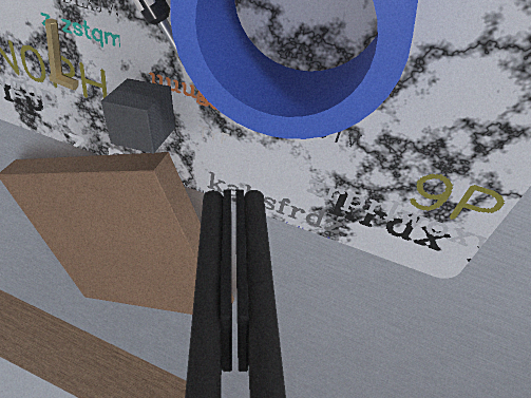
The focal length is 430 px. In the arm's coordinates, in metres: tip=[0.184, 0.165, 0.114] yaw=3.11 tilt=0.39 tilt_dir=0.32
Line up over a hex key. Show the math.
Hex key: pixel (56, 57)
Where the gripper would land: (337, 15)
Error right in the picture ≈ -0.179 m
Error up in the picture ≈ -0.048 m
Picture right, in the arm's axes = (cos(yaw), sin(yaw)) = (cos(3.11), sin(3.11)) = (-1.000, 0.032)
Picture up, in the arm's axes = (-sin(yaw), cos(yaw)) = (-0.032, -1.000)
Move = error right × picture right + error up × picture up = -0.179 × (-1.000, 0.032) + (-0.048) × (-0.032, -1.000) = (0.181, 0.042) m
Goal = tip + move = (0.184, 0.165) + (0.181, 0.042) = (0.365, 0.207) m
Length of the move = √(0.181² + 0.042²) = 0.186 m
Lined up already (within 0.02 m)? 0.186 ≥ 0.02, so no
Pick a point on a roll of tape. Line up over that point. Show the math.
Roll of tape: pixel (270, 82)
Where the gripper would land: (337, 15)
Error right in the picture ≈ -0.026 m
Error up in the picture ≈ -0.031 m
Picture right, in the arm's axes = (cos(yaw), sin(yaw)) = (cos(3.11), sin(3.11)) = (-1.000, 0.032)
Picture up, in the arm's axes = (-sin(yaw), cos(yaw)) = (-0.032, -1.000)
Move = error right × picture right + error up × picture up = -0.026 × (-1.000, 0.032) + (-0.031) × (-0.032, -1.000) = (0.027, 0.030) m
Goal = tip + move = (0.184, 0.165) + (0.027, 0.030) = (0.211, 0.195) m
Length of the move = √(0.027² + 0.030²) = 0.040 m
Lined up already (within 0.02 m)? 0.040 ≥ 0.02, so no
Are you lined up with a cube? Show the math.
Cube: pixel (139, 115)
Where the gripper would land: (337, 15)
Error right in the picture ≈ -0.101 m
Error up in the picture ≈ -0.061 m
Picture right, in the arm's axes = (cos(yaw), sin(yaw)) = (cos(3.11), sin(3.11)) = (-1.000, 0.032)
Picture up, in the arm's axes = (-sin(yaw), cos(yaw)) = (-0.032, -1.000)
Move = error right × picture right + error up × picture up = -0.101 × (-1.000, 0.032) + (-0.061) × (-0.032, -1.000) = (0.103, 0.058) m
Goal = tip + move = (0.184, 0.165) + (0.103, 0.058) = (0.287, 0.223) m
Length of the move = √(0.103² + 0.058²) = 0.118 m
Lined up (within 0.02 m)? 0.118 ≥ 0.02, so no
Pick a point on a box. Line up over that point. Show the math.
Box: pixel (114, 225)
Where the gripper would land: (337, 15)
Error right in the picture ≈ -0.149 m
Error up in the picture ≈ -0.183 m
Picture right, in the arm's axes = (cos(yaw), sin(yaw)) = (cos(3.11), sin(3.11)) = (-1.000, 0.032)
Picture up, in the arm's axes = (-sin(yaw), cos(yaw)) = (-0.032, -1.000)
Move = error right × picture right + error up × picture up = -0.149 × (-1.000, 0.032) + (-0.183) × (-0.032, -1.000) = (0.155, 0.178) m
Goal = tip + move = (0.184, 0.165) + (0.155, 0.178) = (0.339, 0.343) m
Length of the move = √(0.155² + 0.178²) = 0.236 m
Lined up already (within 0.02 m)? 0.236 ≥ 0.02, so no
